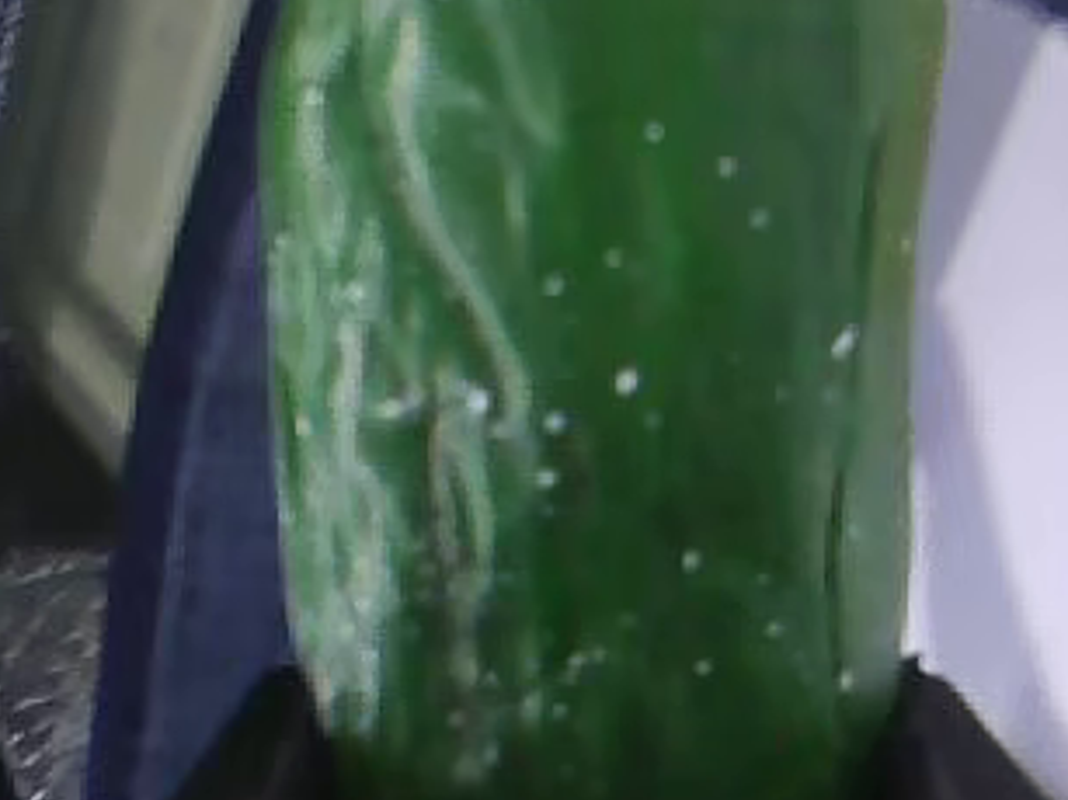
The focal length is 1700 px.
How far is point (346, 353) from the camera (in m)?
0.10
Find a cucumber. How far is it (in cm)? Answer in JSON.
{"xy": [603, 74], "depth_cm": 8.9}
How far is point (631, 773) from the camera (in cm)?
9.5
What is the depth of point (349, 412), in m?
0.10
